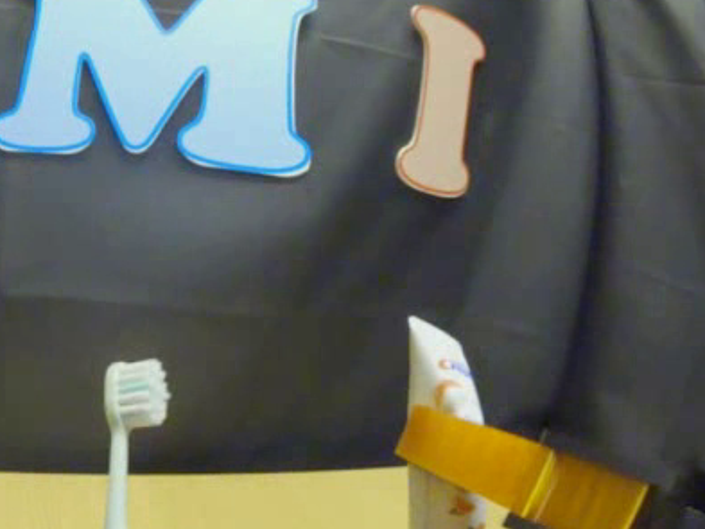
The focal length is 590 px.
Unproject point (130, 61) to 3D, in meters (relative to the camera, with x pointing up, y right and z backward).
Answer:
(0.311, -0.257, -0.671)

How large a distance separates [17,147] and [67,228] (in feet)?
0.442

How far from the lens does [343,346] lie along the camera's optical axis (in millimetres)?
843

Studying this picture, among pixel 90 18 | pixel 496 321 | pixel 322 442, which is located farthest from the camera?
pixel 496 321

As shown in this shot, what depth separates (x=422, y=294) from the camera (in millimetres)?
900

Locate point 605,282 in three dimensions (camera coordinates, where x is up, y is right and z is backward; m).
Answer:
(-0.011, 0.502, -1.044)

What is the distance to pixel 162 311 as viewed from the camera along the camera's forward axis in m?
0.706

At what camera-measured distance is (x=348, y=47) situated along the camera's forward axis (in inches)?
31.45

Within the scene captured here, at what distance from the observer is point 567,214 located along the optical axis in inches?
42.25

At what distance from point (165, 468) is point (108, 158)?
0.488m

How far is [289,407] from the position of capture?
0.814 m

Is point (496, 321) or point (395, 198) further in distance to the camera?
point (496, 321)

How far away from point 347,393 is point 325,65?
0.546m

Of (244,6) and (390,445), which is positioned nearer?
(244,6)

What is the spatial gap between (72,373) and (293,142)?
46.3cm

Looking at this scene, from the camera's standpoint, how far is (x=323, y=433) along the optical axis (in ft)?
2.789

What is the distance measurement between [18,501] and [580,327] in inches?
39.63

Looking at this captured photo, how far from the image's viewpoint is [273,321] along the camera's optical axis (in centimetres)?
78.7

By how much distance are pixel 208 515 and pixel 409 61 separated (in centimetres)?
77.3

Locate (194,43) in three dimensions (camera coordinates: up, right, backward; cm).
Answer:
(34.4, -18.0, -70.9)

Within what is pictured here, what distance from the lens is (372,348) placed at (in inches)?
34.11

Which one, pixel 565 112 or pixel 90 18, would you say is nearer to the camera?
pixel 90 18

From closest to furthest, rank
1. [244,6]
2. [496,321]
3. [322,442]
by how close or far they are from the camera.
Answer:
[244,6], [322,442], [496,321]
